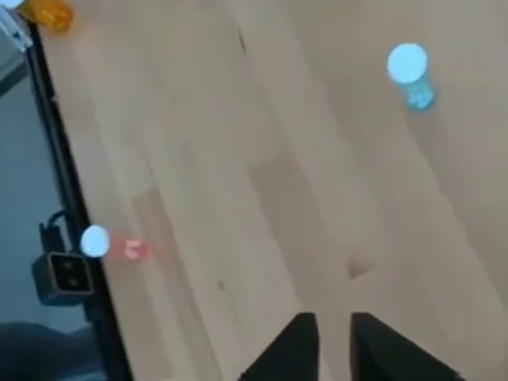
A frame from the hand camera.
Given the gripper's current pointing direction, how far ahead of the fingertips is the white cap at (408, 56), in cm? 26.6 centimetres
What lateral offset separates the white cap at (408, 56) from the gripper's fingertips, in cm? right by 6.7 centimetres
Does the robot need to move its hand up or down, as its camera sees things, to point at the white cap at (408, 56)? up
